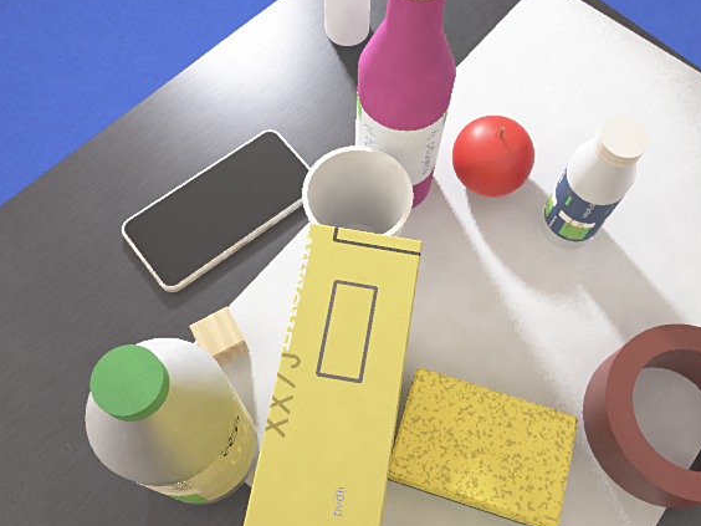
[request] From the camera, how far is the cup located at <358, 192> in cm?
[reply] Looks like 51.0 centimeters.
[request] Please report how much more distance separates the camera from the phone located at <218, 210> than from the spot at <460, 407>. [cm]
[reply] The gap is 7.6 centimeters.
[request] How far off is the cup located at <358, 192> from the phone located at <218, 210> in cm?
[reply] They're about 11.0 centimeters apart.
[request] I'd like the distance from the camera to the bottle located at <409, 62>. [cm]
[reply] 40.3 centimeters, roughly.
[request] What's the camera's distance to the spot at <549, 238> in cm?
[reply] Roughly 54.3 centimeters.
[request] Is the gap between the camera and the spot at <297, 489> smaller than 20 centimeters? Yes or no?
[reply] no
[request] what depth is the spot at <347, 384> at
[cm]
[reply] 31.0 centimeters from the camera.
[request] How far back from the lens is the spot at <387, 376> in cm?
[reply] About 31.2 centimeters from the camera.
